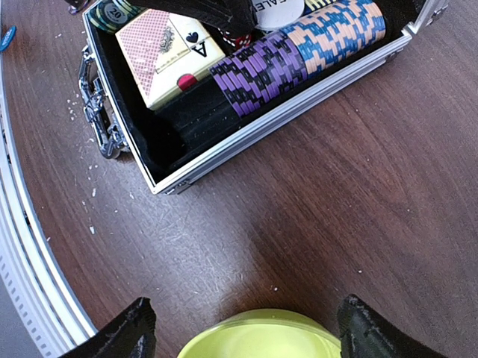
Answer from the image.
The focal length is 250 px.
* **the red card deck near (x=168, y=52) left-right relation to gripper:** left
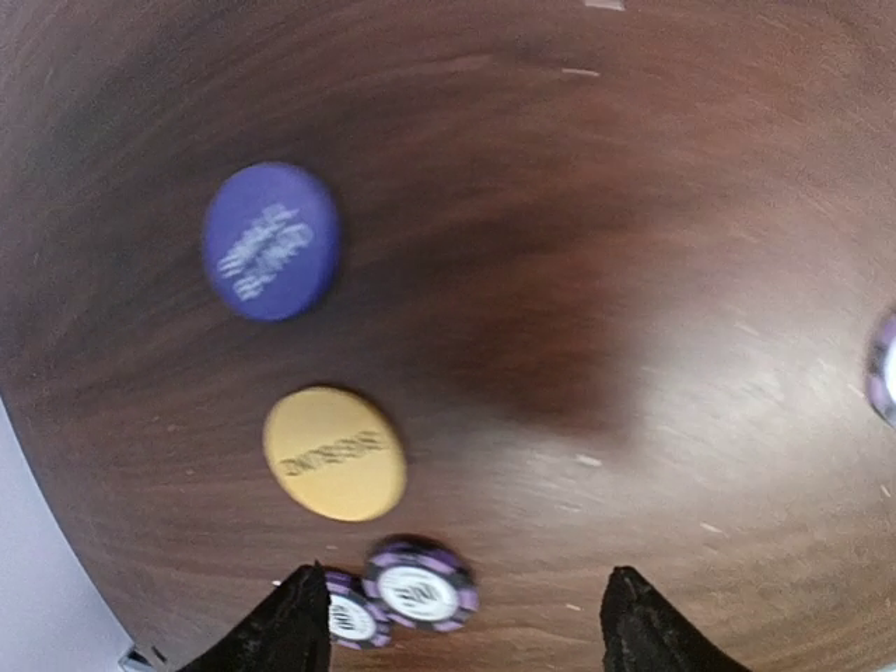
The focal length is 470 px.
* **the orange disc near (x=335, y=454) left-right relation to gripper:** left
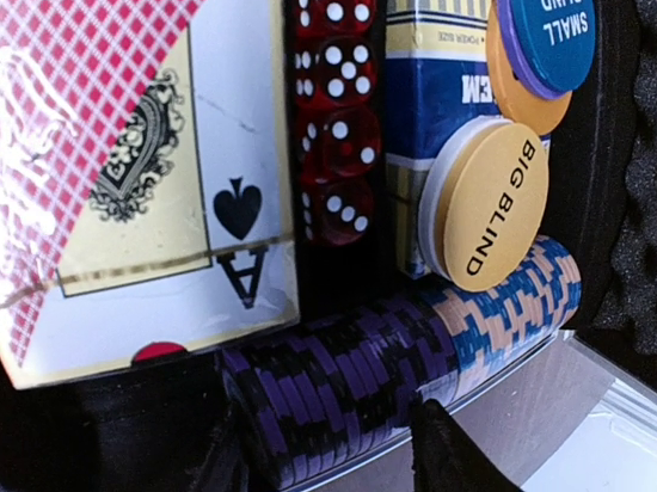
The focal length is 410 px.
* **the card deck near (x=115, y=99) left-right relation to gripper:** left
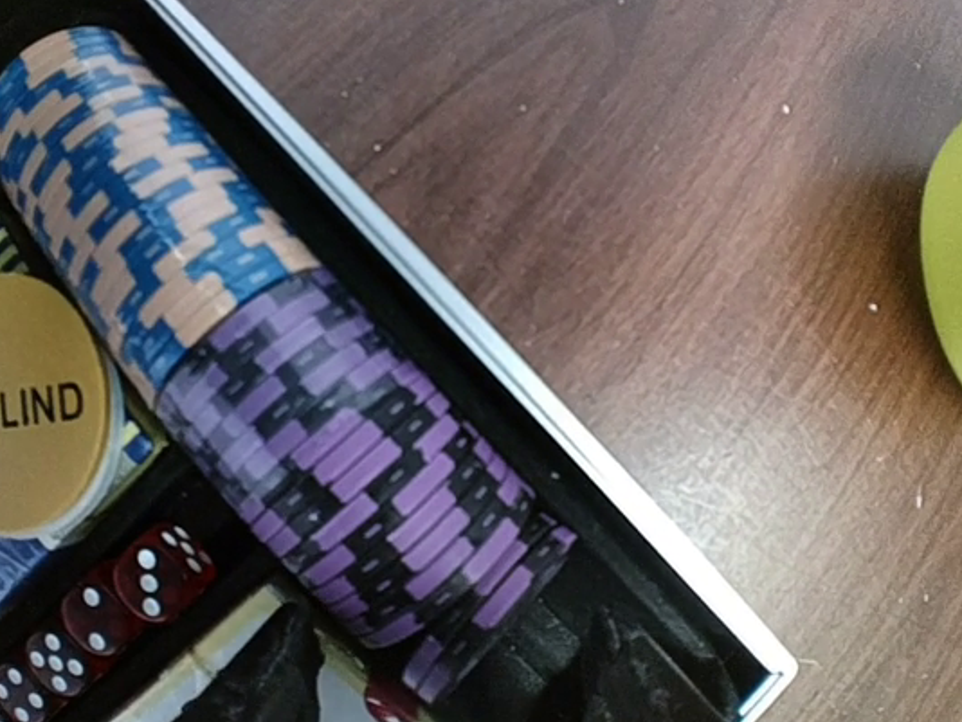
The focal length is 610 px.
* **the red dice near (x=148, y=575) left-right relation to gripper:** left
